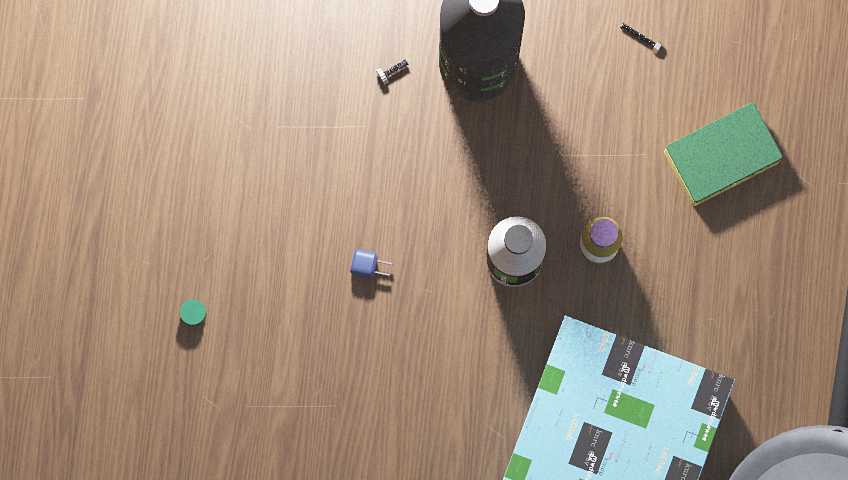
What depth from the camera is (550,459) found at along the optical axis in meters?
3.043

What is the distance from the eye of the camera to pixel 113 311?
3.165m

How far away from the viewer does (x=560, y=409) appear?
305.0cm

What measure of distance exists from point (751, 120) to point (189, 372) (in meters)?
0.676

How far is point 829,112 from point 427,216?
46.2 centimetres

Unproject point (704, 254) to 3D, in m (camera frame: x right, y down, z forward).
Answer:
(0.309, 0.016, 3.175)

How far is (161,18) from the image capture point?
126.52 inches

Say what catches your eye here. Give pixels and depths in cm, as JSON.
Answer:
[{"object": "bolt", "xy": [641, 37], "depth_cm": 320.1}, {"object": "sponge", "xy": [723, 154], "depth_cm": 315.8}]

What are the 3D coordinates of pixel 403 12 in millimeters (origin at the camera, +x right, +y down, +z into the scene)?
(-23, -254, 3215)

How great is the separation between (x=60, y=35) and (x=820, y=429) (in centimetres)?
94.5

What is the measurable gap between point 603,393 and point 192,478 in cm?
46.1

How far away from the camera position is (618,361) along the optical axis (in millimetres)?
3058

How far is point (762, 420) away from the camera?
314.8cm

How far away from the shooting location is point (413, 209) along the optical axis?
3.182 m

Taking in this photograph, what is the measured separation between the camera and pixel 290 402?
3.151m
